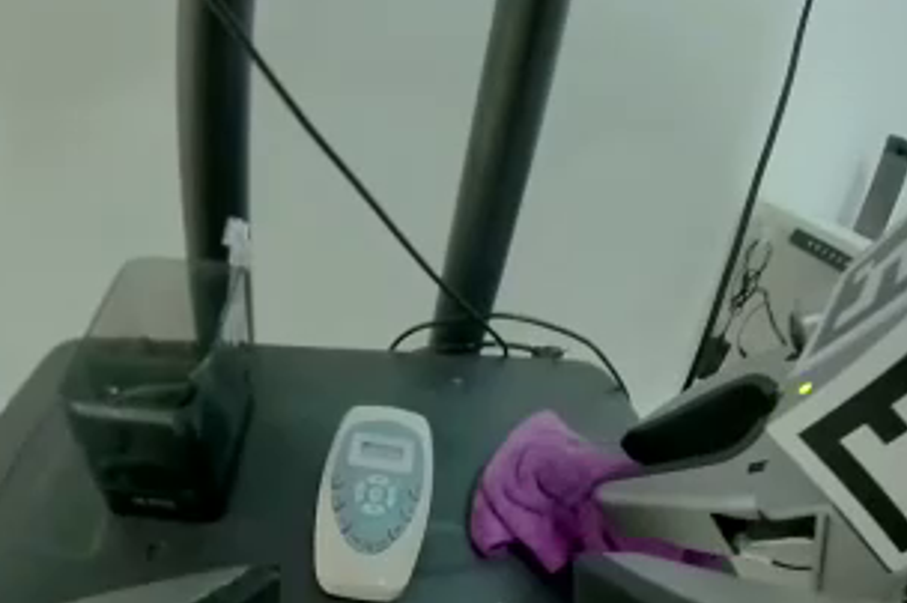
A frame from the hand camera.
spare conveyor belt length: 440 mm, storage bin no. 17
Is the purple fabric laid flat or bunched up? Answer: It's bunched up in a crumpled heap.
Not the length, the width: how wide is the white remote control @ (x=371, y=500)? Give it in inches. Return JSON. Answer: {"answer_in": 2.2}
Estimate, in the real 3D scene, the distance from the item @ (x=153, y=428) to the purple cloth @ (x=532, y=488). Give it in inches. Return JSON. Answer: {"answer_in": 7.5}
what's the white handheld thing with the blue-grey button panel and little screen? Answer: It looks like a remote control.
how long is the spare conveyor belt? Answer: The spare conveyor belt is 440 mm long.
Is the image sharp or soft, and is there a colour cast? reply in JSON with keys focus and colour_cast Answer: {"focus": "soft", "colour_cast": "greenish"}
